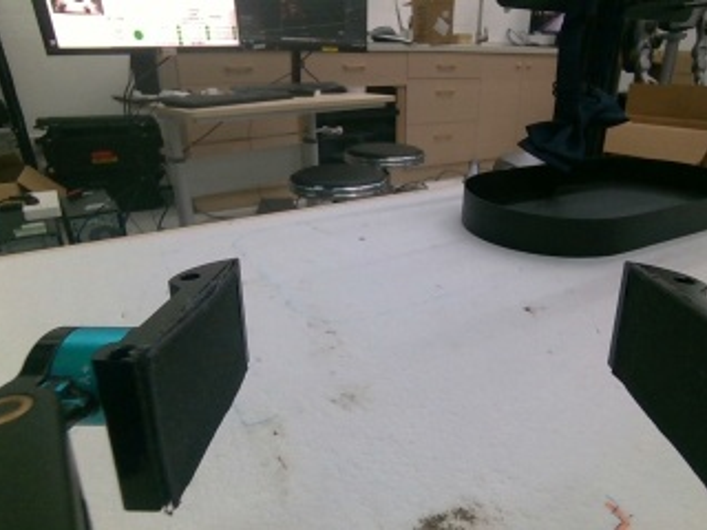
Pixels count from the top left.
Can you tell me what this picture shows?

A robot gripper's jaws are over a smudged white tabletop, with an oval tray and a dark bow-shaped piece of fabric beyond them, and stools, a desk, a monitor and wooden cabinets in the background.

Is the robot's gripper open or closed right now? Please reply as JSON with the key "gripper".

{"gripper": "open"}

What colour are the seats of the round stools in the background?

Black

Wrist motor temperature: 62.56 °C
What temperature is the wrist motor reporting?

The wrist motor is reporting 62.56 °C.

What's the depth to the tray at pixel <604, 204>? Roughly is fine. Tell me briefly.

Around 0.5 m.

